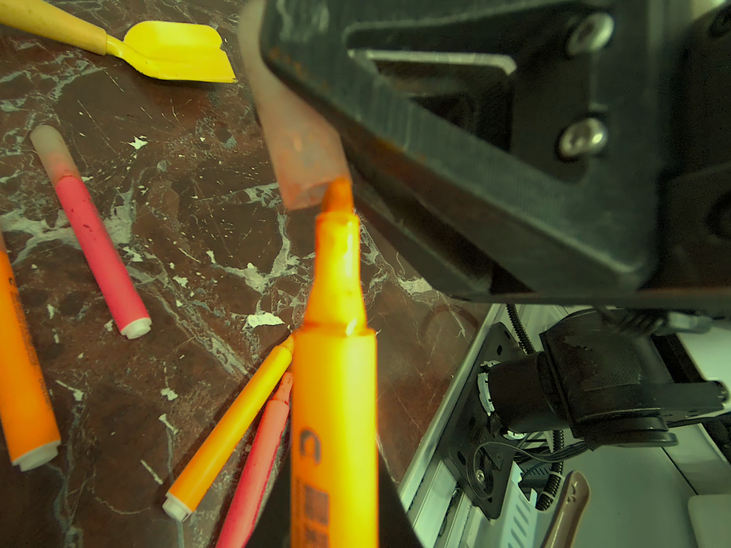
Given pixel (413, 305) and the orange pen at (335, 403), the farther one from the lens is pixel (413, 305).
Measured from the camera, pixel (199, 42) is 11.0 inches away.
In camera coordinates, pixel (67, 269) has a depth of 6.3 inches.
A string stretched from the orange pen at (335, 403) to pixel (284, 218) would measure 9.7 inches.
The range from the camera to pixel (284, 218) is 10.9 inches.
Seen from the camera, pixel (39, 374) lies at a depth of 5.2 inches.
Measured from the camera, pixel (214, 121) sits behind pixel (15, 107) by 3.9 inches.
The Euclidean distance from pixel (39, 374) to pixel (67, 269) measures 2.3 inches.
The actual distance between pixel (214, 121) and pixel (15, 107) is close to 5.2 inches.
